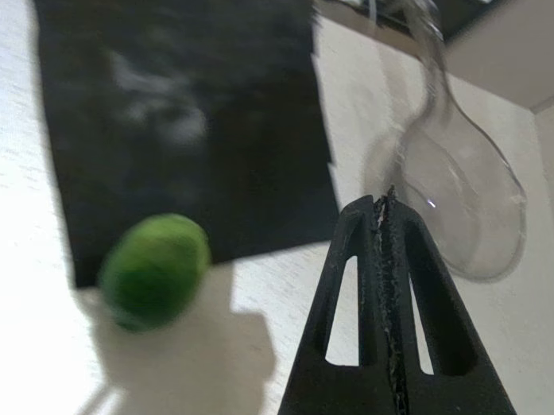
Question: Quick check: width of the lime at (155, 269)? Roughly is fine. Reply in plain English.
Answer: The lime at (155, 269) measures 8 centimetres across.

